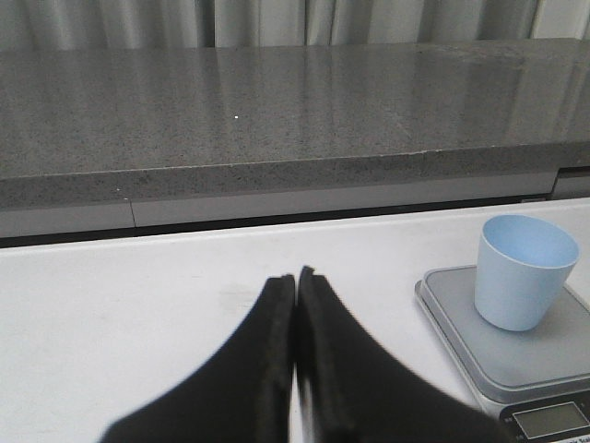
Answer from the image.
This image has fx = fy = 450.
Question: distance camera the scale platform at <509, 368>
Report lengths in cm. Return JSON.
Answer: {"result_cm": 37}

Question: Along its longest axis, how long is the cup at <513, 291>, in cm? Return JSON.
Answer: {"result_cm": 10}

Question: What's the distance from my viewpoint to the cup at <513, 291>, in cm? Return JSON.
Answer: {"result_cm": 38}

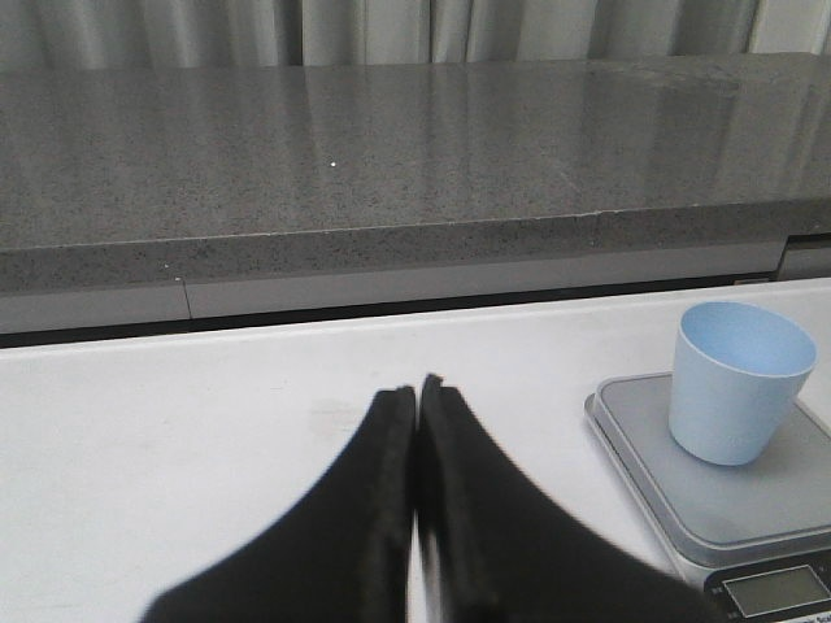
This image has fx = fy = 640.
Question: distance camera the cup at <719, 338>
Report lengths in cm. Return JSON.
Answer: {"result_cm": 41}

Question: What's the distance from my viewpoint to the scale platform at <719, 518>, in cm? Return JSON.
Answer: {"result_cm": 37}

